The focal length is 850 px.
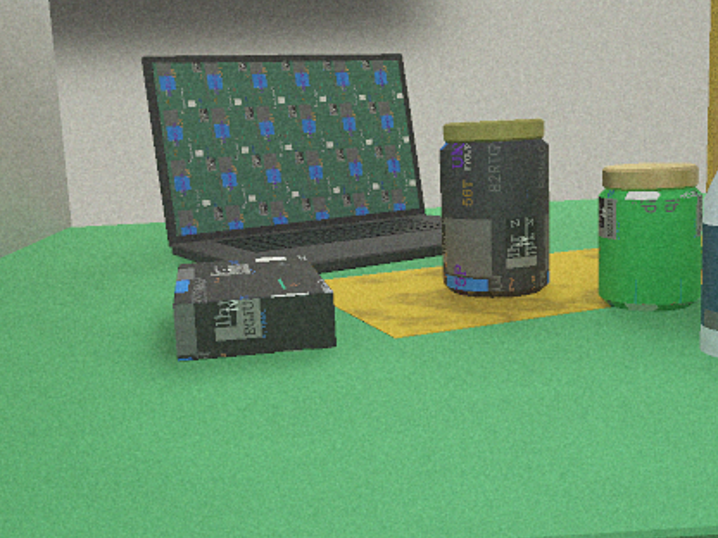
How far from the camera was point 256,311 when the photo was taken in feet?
1.700

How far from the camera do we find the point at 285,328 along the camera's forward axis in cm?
52.3

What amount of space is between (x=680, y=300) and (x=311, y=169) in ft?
1.836

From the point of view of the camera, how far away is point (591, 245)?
0.881 m

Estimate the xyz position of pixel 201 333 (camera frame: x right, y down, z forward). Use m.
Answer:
(-0.096, 0.039, 0.514)

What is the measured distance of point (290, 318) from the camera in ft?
1.715

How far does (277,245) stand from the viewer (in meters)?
0.895

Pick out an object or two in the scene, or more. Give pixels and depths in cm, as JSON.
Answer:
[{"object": "laptop", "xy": [289, 159], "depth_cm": 103.2}, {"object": "jar", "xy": [649, 237], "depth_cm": 57.3}, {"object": "box", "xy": [251, 307], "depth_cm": 51.7}]

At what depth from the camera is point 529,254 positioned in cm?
64.4

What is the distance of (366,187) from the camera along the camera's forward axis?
1085 mm

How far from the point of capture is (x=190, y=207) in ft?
3.166

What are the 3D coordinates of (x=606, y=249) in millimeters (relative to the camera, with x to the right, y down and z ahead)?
(171, -14, 596)

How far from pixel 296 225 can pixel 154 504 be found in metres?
0.725

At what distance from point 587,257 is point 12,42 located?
76.2 centimetres
